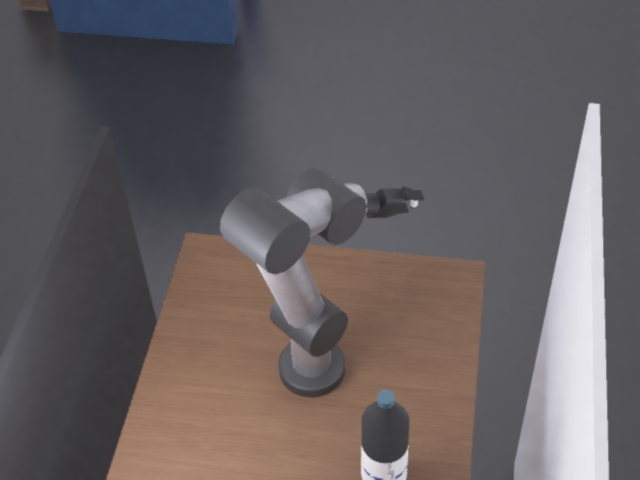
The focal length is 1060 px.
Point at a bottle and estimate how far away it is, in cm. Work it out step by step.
Position in the image: (385, 439)
Edge pixels: (362, 435), (408, 435)
Apparent size = 408 - 362 = 46 px
True size ≈ 8.3 cm
Depth = focal length * true size / apparent size = 1060 * 8.3 / 46 = 191.3 cm
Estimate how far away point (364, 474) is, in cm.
203.7
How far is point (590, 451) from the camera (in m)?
1.620
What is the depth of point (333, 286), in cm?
244.3
